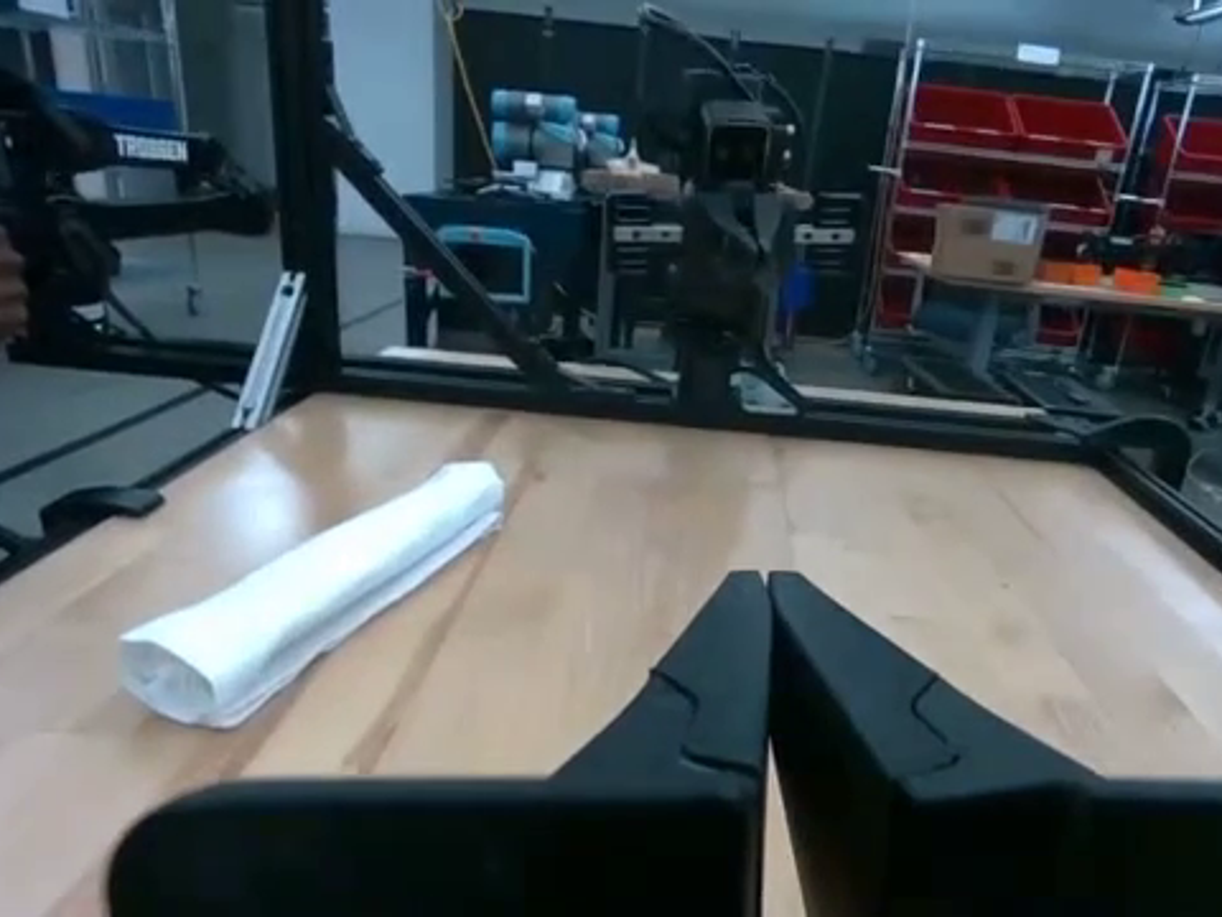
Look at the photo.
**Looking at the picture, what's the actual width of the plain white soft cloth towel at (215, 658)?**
5.0 centimetres

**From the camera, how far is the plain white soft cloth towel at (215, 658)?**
32.6 centimetres

